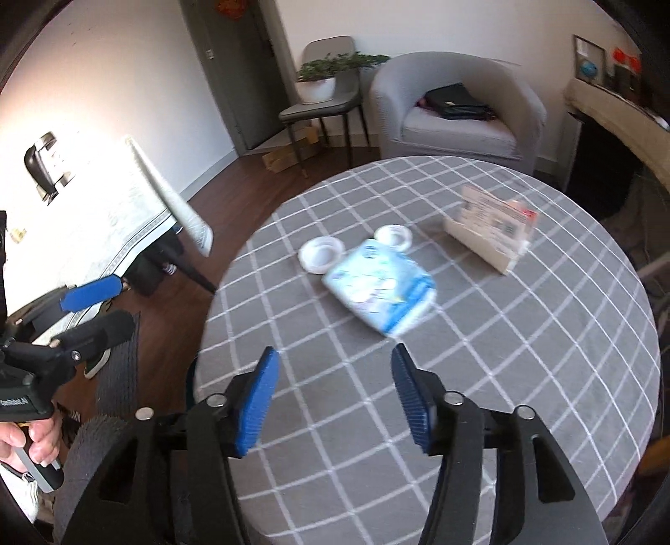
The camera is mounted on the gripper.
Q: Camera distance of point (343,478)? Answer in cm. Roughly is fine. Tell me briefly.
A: The camera sees point (343,478) at a depth of 12cm.
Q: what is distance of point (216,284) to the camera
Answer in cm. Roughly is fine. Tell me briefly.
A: The depth of point (216,284) is 104cm.
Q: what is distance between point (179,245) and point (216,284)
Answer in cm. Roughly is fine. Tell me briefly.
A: Point (216,284) lies at a distance from point (179,245) of about 47cm.
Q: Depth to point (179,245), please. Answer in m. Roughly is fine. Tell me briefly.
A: In camera coordinates, point (179,245) has a depth of 1.25m.
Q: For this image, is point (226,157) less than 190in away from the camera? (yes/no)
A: Yes
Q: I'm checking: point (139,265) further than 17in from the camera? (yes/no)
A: Yes
